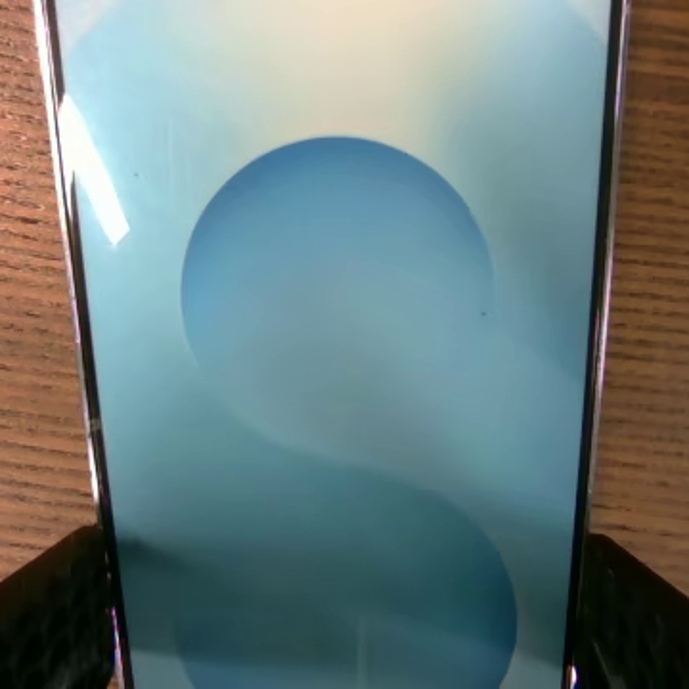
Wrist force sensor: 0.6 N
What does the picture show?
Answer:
A phone with a blue, curvy wallpaper lies on a brown wood-grain surface, with dark gripper fingers at the lower left and right edges.
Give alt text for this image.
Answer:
A smartphone with a blue S-shaped wallpaper on a wooden surface between two dark gripper fingers.
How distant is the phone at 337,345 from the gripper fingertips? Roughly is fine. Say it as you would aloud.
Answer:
four centimetres
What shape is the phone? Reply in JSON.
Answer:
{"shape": "rectangular"}
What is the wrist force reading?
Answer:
The wrist force sensor reads 0.6 N.
